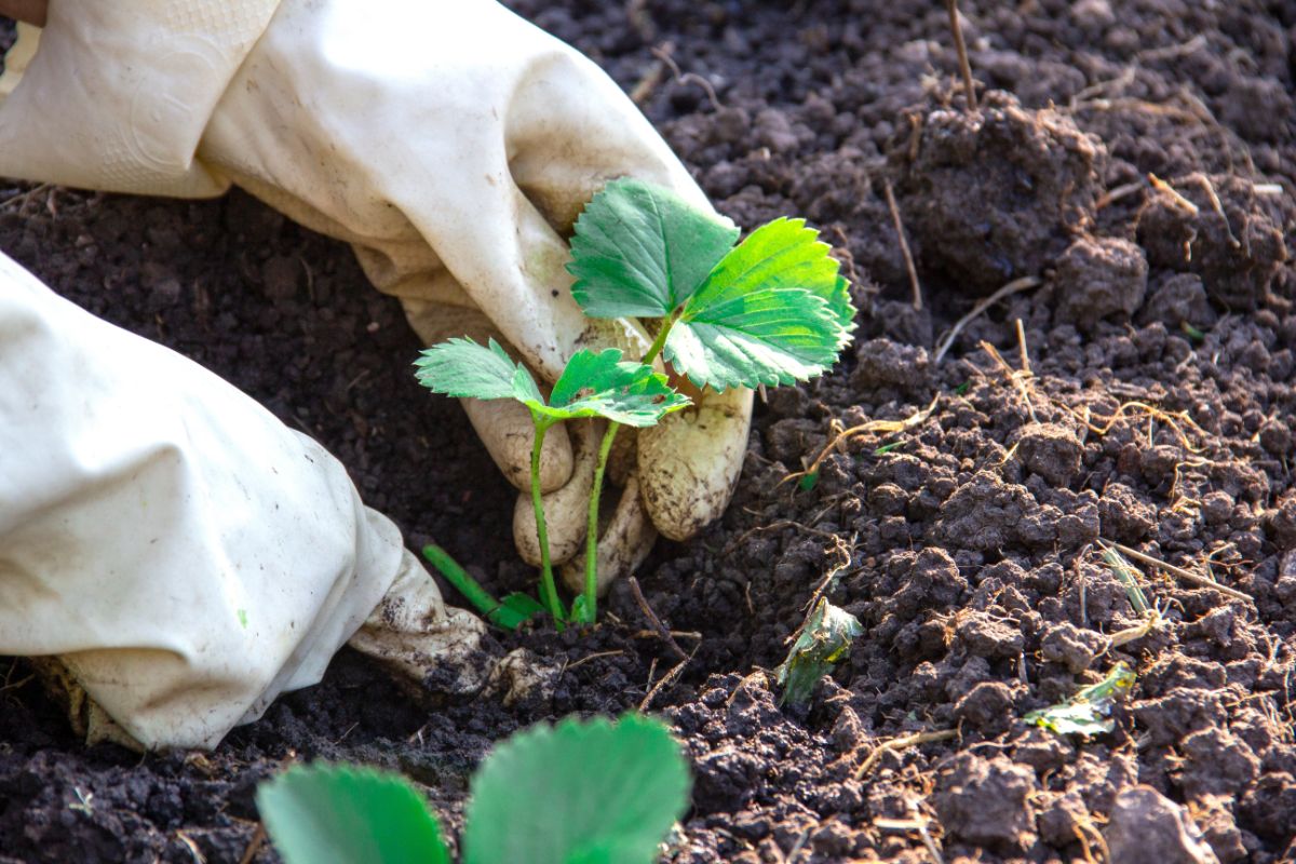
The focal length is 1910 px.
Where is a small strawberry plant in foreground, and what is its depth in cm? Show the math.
Location: (688, 323)
Edge pixels: (462, 576), (805, 226)
Size in pixels = √((805 − 462)² + (576 − 226)²) = 490 px
Physical size ≈ 12.0 cm
Distance = focal length × physical size / size in pixels = 1910 × 12.0 / 490 = 46.8 cm
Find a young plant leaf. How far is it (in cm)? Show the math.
Location: (568, 394)
Edge pixels: (415, 363), (687, 402)
Size in pixels = √((687 − 415)² + (402 − 363)²) = 275 px
Physical size ≈ 6.4 cm
Distance = focal length × physical size / size in pixels = 1910 × 6.4 / 275 = 44.5 cm
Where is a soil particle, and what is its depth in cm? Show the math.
Location: (1003, 187)
Edge pixels: (902, 202), (1099, 171)
Size in pixels = √((1099 − 902)² + (202 − 171)²) = 199 px
Physical size ≈ 5.8 cm
Distance = focal length × physical size / size in pixels = 1910 × 5.8 / 199 = 55.7 cm
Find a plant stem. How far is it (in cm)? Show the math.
Location: (597, 488)
Edge pixels: (588, 621), (675, 310)
Size in pixels = √((675 − 588)² + (621 − 310)²) = 323 px
Physical size ≈ 8.2 cm
Distance = focal length × physical size / size in pixels = 1910 × 8.2 / 323 = 48.5 cm
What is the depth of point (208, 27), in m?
0.469
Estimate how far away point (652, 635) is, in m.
0.482
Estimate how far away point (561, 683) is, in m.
0.467
